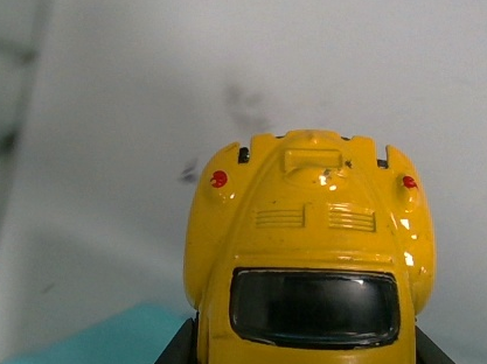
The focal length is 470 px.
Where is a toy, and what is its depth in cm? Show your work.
Location: (310, 258)
Edges: (199, 313), (417, 313)
Apparent size = 417 - 199 = 218 px
Physical size: about 3.7 cm
Distance = focal length * physical size / apparent size = 470 * 3.7 / 218 = 8.0 cm
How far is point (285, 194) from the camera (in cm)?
7.9
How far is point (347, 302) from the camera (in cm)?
7.4
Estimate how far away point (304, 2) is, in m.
0.24
